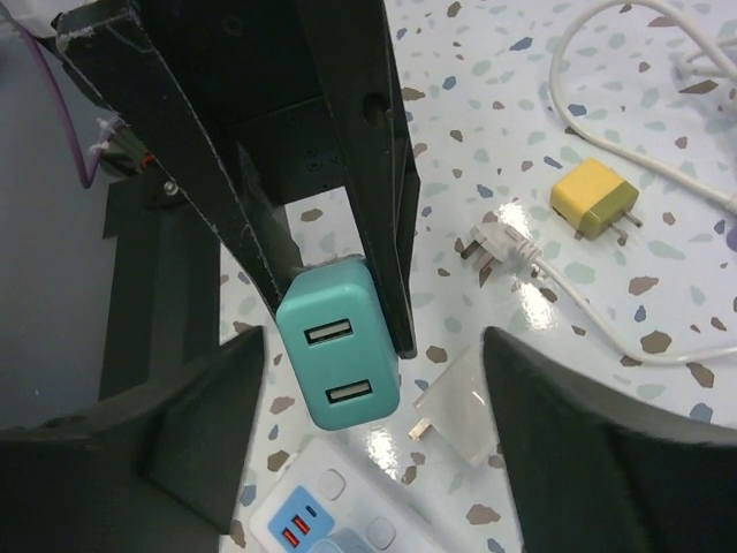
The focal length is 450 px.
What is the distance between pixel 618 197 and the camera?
0.309 metres

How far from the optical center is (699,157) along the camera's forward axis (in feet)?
1.087

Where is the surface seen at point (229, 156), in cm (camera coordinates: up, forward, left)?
(3.9, 13.9, 4.6)

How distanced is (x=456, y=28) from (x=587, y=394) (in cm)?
43.8

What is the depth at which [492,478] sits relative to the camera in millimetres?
292

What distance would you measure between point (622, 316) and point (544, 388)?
0.250 meters

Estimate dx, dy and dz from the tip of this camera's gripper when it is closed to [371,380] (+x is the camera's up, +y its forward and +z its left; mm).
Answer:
(-8, -28, 0)

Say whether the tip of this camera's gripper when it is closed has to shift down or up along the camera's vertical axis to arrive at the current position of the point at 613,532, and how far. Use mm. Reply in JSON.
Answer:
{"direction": "down", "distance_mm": 22}

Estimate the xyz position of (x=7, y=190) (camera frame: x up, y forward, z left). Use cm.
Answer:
(10.2, 49.4, 40.9)

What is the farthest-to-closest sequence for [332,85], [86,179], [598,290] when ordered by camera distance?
[86,179] → [598,290] → [332,85]

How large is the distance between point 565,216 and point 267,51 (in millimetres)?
267

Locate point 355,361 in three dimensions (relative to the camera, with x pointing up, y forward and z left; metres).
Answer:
(-0.021, 0.120, 0.006)

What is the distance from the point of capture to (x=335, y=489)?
0.936 ft

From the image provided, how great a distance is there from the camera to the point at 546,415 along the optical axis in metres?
0.094

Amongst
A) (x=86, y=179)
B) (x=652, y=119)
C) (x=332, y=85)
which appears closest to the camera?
(x=332, y=85)

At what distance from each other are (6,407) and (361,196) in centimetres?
45.0

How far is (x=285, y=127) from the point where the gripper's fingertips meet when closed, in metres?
0.078

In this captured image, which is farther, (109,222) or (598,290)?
(109,222)

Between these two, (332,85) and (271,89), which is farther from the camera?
(271,89)

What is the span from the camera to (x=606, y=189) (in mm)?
312

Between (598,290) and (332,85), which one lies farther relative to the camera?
(598,290)

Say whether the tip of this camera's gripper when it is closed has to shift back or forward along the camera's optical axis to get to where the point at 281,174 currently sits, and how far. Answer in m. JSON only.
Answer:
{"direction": "forward", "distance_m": 0.026}

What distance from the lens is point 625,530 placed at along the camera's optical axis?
6.8 centimetres

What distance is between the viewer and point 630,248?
32.1cm

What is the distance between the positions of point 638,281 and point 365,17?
280 mm

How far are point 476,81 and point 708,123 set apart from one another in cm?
18.6

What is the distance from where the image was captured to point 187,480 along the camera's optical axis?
0.290ft
